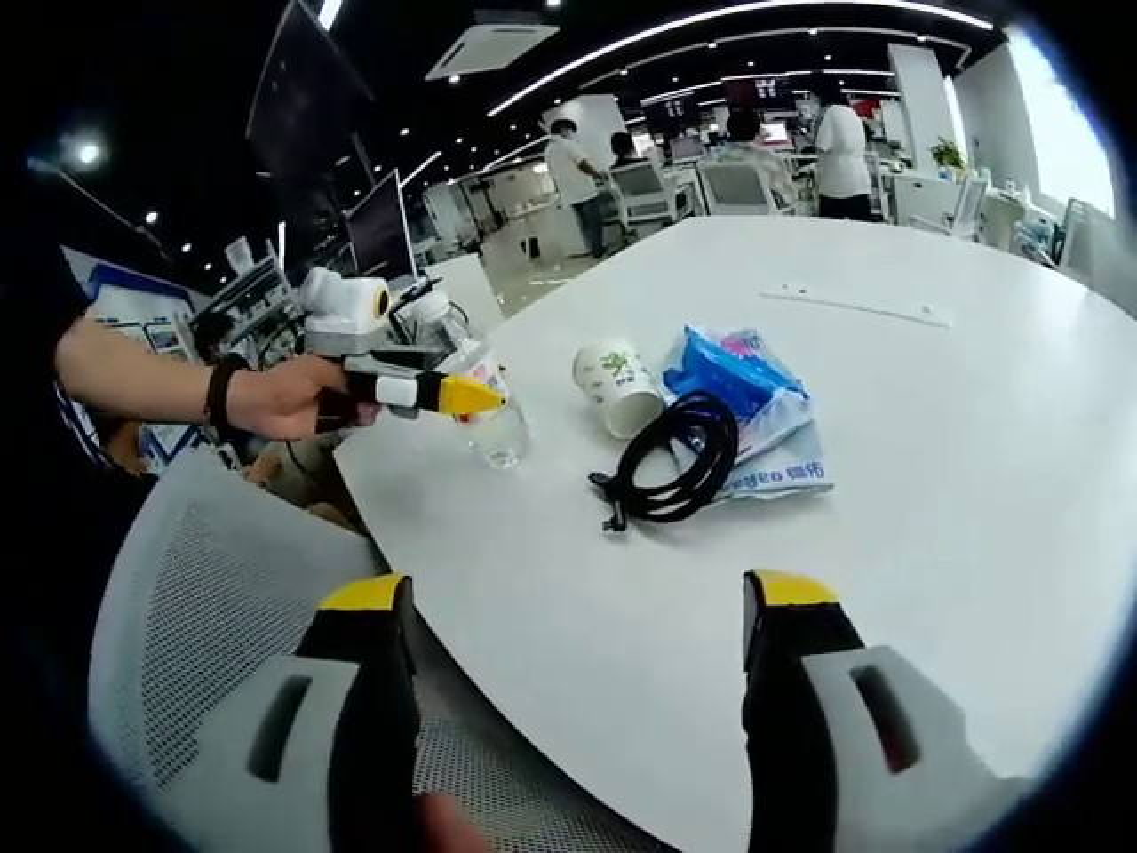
(1) How long is the paper cup from one end to the other, in centimetres? A rough figure will do.
Solution: 9
(2) Give me the range from the camera to the blue packet. (Unit: centimetres) A rough figure will do.
Solution: 28
(3) The paper cup at (613,386) and the thin white strip at (850,310): distance, in centimetres? A rough figure will do.
Solution: 36
(4) the paper cup how wide
(Unit: centimetres) A rough figure will do.
Solution: 6
(5) I want to know how far the thin white strip is from the camera. (Unit: centimetres) A rough figure will do.
Solution: 38
